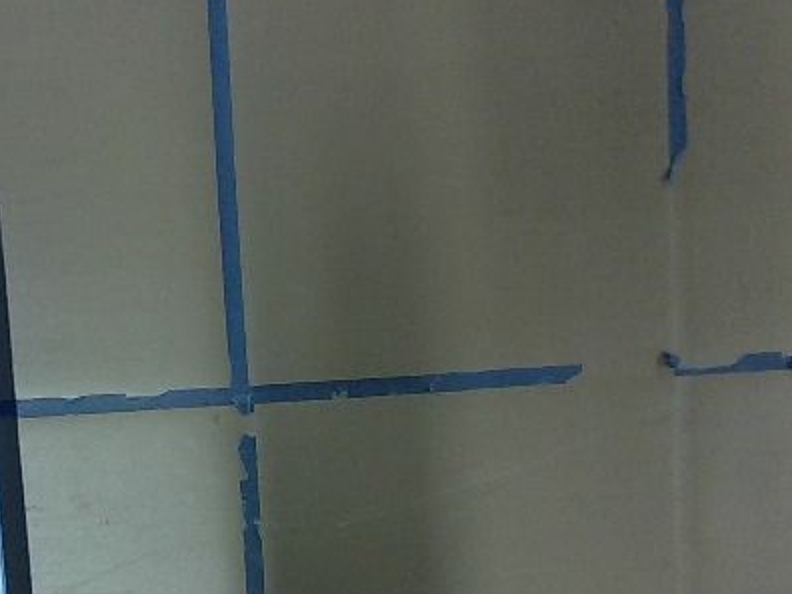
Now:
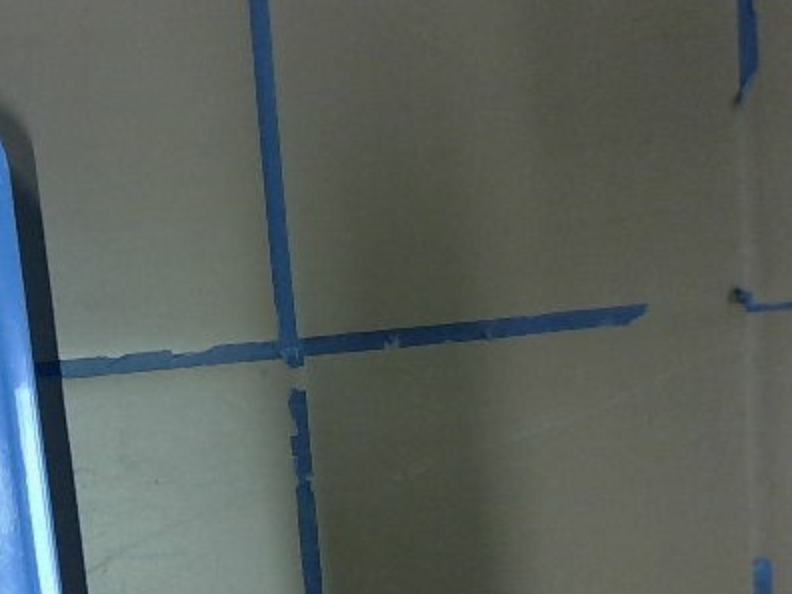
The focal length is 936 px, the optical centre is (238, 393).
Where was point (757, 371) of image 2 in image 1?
[684, 430]
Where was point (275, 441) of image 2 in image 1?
[224, 484]
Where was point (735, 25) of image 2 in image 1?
[667, 105]
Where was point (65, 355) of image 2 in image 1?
[21, 394]
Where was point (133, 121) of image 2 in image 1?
[96, 171]
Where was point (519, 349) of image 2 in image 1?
[460, 402]
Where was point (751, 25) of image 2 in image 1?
[682, 106]
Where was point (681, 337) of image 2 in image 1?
[613, 396]
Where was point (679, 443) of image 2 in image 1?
[610, 497]
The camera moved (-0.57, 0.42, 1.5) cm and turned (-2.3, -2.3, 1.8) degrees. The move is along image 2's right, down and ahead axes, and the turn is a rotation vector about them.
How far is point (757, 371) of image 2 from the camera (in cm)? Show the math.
Same point in image 1: (684, 430)
Lens distortion: small
With the camera's turn undone = (684, 430) rotated by (2.3, 2.3, -1.8) degrees = (731, 378)
Shift in x = 731 - 757 = -26 px
Pixels from centre = 731 - 238 = 493 px
Depth = (focal length * move right - pixels from centre * move ahead) / shift = (936 * (-0.57) - 493 * 1.5) / (-26) = (-533.52 - 739.5) / (-26) = -1273.02 / (-26) = 49.0 cm
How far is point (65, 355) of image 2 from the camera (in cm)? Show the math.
Same point in image 1: (21, 394)
Lens distortion: small
With the camera's turn undone = (21, 394) rotated by (2.3, 2.3, -1.8) degrees = (60, 363)
Shift in y = 363 - 355 = 8 px, too small to triangulate
Estimated depth: about 49.8 cm
